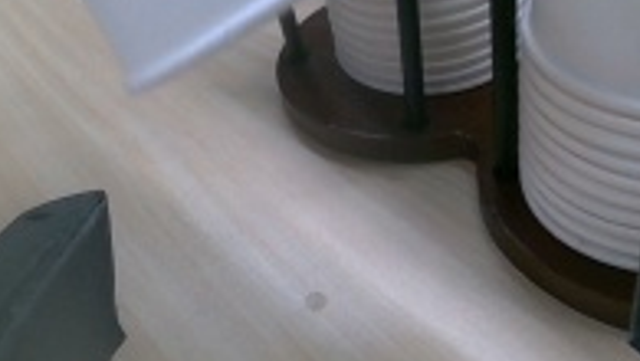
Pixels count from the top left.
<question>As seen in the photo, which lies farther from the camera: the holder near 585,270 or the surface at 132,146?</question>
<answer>The surface at 132,146</answer>
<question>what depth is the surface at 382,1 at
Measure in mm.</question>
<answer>About 226 mm</answer>
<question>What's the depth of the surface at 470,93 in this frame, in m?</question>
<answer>About 0.241 m</answer>
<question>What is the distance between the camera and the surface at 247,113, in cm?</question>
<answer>About 27.6 cm</answer>
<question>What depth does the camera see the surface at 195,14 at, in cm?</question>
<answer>About 11.6 cm</answer>
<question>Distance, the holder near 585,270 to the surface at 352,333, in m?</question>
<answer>About 0.063 m</answer>
